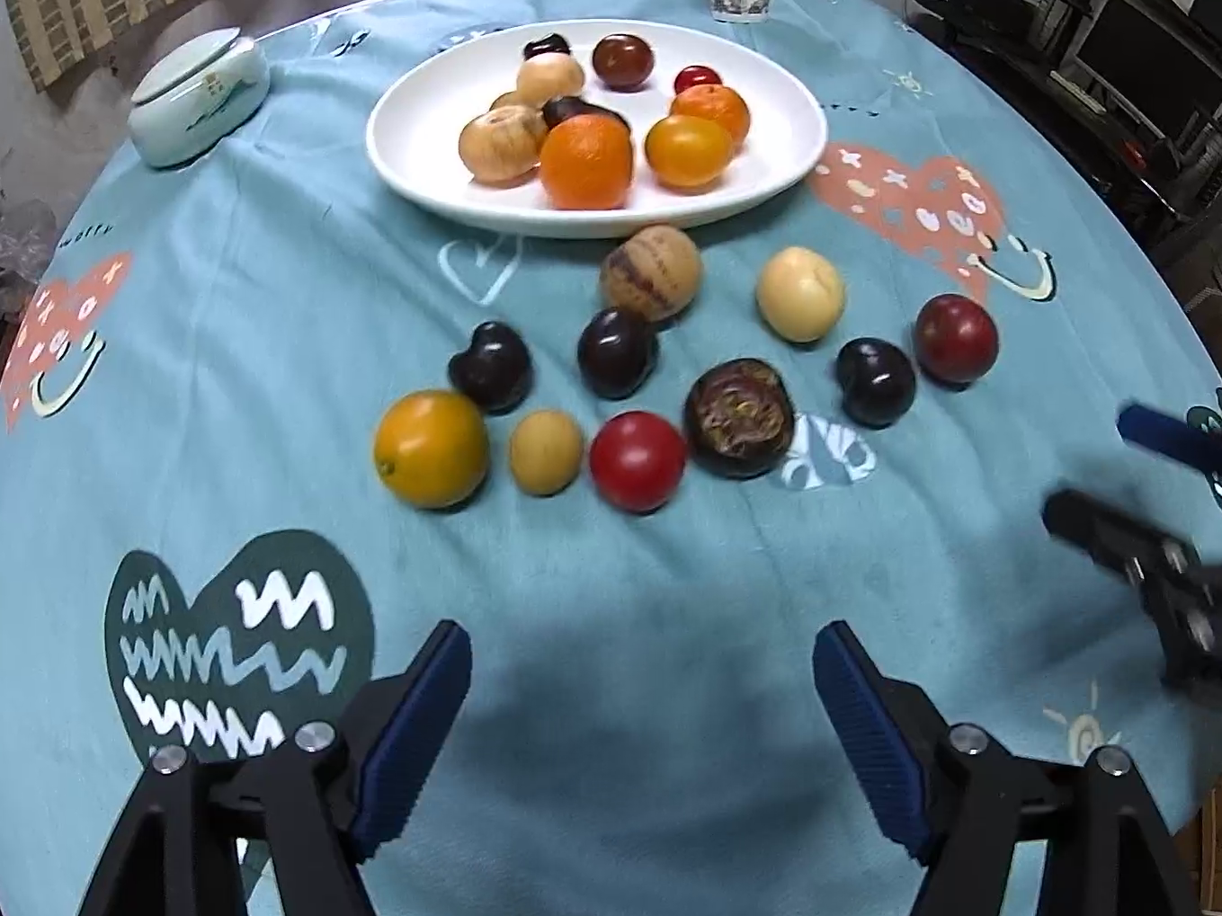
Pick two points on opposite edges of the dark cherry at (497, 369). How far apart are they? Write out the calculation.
Real span ≈ 2.7 cm
Opposite edges: (468, 345), (527, 393)
Span in the image = sqrt((527 - 468)^2 + (393 - 345)^2) = 76 px
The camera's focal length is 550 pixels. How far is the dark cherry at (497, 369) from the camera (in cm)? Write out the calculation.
Distance from the camera = focal length * real span / span in the image = 550 * 2.7 / 76 = 19.5 cm
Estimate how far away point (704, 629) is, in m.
0.170
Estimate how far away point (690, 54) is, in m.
0.297
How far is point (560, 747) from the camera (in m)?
0.152
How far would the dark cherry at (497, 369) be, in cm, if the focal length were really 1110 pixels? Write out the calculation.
Distance from the camera = focal length * real span / span in the image = 1110 * 2.7 / 76 = 39.4 cm
